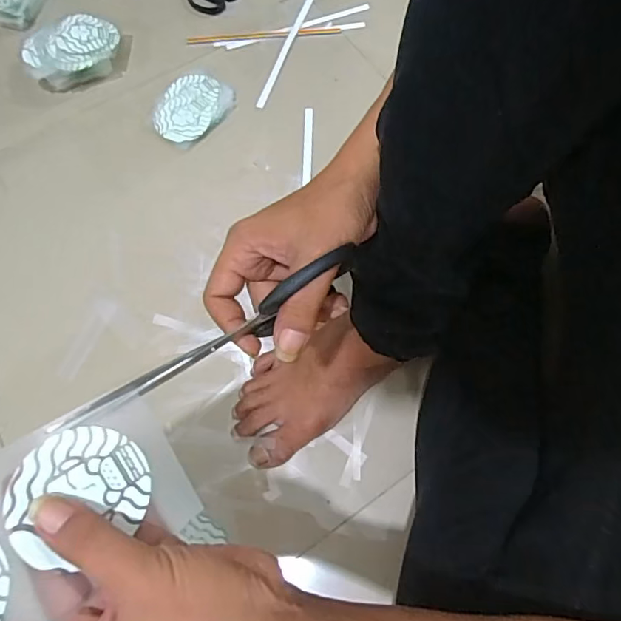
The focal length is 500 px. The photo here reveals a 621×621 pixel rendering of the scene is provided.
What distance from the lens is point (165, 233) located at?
23.54 inches

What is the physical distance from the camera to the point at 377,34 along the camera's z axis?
0.682 metres

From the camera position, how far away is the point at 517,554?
357 mm

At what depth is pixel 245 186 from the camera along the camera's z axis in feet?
2.023

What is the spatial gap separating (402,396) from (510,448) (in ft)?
0.483

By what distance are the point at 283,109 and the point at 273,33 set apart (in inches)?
5.21

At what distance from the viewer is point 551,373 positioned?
36.7cm

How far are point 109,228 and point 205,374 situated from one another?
0.739 feet

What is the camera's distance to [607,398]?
13.75 inches

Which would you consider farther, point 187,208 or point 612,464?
point 187,208

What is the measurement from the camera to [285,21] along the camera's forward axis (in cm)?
69.5

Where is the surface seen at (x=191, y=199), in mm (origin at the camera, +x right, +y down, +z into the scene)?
(-145, -138, 607)

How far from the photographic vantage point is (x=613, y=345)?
1.142 ft

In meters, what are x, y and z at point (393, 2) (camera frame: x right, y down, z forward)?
(0.124, -0.460, 0.693)

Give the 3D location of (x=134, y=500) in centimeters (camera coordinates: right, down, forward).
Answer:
(-9.5, 10.2, 29.1)

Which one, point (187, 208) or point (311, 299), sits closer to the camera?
point (311, 299)

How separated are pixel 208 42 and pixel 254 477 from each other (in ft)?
1.888

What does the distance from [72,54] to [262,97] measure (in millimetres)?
245

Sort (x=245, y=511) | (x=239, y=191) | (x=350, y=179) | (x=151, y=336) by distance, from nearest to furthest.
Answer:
1. (x=350, y=179)
2. (x=245, y=511)
3. (x=151, y=336)
4. (x=239, y=191)

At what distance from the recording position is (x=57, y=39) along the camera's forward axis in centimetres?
62.1

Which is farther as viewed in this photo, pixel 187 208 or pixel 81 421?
pixel 187 208

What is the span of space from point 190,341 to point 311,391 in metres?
0.151

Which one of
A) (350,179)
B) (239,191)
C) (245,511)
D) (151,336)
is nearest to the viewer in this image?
(350,179)
